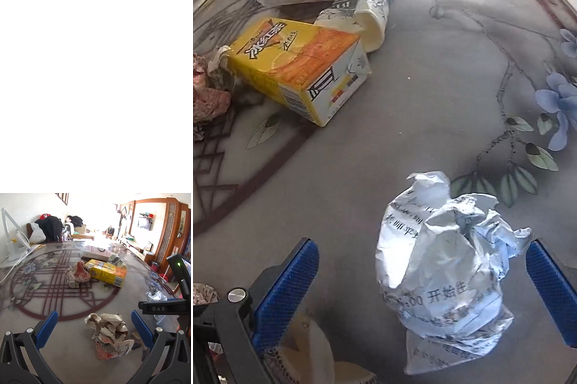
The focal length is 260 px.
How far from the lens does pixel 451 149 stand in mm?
146

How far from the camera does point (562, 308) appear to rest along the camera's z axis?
0.067 meters

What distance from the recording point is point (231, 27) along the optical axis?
271 mm

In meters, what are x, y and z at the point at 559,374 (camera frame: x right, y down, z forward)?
(0.086, 0.102, 0.089)

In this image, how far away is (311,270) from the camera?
0.110 meters

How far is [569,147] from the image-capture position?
13.4 cm

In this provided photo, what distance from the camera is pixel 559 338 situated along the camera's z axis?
0.097 meters

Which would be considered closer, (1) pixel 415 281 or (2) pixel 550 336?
(1) pixel 415 281

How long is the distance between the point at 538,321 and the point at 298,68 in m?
0.198

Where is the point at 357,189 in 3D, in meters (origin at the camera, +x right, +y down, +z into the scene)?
(-0.016, -0.002, 0.147)

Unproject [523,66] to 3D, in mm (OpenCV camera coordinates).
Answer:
(104, -97, 163)

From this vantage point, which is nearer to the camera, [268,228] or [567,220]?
[567,220]

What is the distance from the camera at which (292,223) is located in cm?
14.6

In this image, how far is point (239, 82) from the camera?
0.206 metres

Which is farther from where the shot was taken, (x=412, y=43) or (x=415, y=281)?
(x=412, y=43)

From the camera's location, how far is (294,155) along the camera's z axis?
0.163m

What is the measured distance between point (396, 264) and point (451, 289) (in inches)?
0.78

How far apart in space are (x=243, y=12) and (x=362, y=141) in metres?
0.342

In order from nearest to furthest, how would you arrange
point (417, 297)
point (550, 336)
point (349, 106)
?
point (417, 297) → point (550, 336) → point (349, 106)

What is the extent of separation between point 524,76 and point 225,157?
237mm

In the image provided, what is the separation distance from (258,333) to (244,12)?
41.8cm

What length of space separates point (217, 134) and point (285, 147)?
81 millimetres

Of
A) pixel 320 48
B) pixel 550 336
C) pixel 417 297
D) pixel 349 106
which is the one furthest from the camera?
pixel 349 106
